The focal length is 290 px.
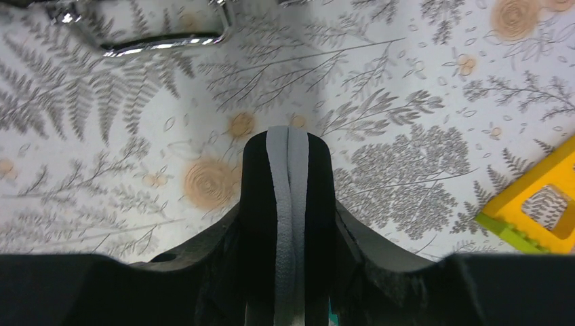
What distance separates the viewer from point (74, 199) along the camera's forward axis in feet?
0.764

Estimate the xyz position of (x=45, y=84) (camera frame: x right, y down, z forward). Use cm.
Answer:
(-17.7, -5.9, 20.9)

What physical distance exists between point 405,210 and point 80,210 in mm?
276

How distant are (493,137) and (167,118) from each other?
0.274 meters

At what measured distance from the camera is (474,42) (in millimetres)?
232

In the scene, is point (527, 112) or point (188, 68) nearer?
point (188, 68)

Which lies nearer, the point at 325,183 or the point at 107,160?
the point at 325,183

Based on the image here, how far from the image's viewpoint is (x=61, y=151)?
222 millimetres

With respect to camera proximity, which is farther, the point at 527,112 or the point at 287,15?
the point at 527,112

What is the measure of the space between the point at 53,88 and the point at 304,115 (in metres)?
0.185

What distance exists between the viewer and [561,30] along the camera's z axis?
0.237m

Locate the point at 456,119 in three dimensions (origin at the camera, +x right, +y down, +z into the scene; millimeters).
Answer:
(142, -39, 248)

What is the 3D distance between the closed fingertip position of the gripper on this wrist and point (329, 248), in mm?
44

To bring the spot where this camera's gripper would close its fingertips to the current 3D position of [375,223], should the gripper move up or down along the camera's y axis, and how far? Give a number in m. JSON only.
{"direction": "down", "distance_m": 0.034}

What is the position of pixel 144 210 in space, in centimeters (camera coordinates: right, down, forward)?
(-12.1, 3.7, 24.1)

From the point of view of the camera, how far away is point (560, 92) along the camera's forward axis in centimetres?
25.1

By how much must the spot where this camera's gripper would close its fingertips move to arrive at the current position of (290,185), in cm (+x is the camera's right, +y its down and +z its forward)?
(0.1, -1.1, -3.7)

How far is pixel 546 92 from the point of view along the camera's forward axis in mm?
249

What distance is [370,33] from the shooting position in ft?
0.731

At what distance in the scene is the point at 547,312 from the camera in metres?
0.030

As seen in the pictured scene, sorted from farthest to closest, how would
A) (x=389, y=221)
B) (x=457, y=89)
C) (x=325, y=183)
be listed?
(x=389, y=221) → (x=457, y=89) → (x=325, y=183)

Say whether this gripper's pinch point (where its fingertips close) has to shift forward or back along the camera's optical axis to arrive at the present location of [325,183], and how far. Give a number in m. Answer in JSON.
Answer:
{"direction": "back", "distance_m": 0.033}

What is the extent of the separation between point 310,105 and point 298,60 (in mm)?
35

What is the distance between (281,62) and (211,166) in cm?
9.7

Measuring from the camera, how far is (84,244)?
244 millimetres

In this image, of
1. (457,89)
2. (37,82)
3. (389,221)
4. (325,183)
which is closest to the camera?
(325,183)

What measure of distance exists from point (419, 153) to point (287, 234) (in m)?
0.189
